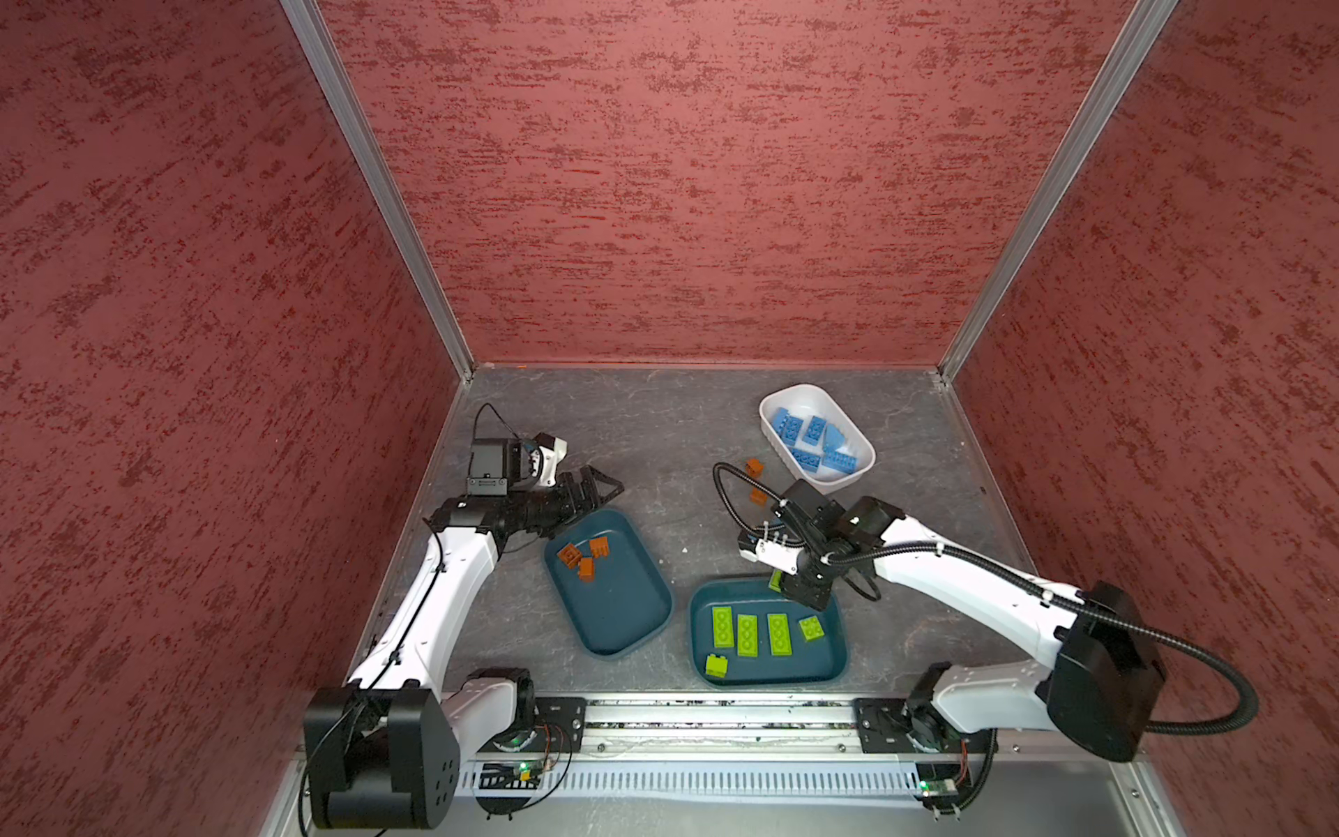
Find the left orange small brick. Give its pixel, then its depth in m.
(572, 556), 0.904 m
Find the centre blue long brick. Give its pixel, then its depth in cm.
(812, 433), 109.8 cm
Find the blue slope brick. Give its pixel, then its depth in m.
(833, 438), 1.098 m
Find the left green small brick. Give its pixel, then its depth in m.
(715, 665), 0.783 m
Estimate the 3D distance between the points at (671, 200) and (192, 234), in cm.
68.2
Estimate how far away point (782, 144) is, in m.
0.871
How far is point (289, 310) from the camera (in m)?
0.717
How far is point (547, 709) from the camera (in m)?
0.757
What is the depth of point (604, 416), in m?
1.148
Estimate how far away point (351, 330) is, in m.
0.840
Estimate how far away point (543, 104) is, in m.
0.823
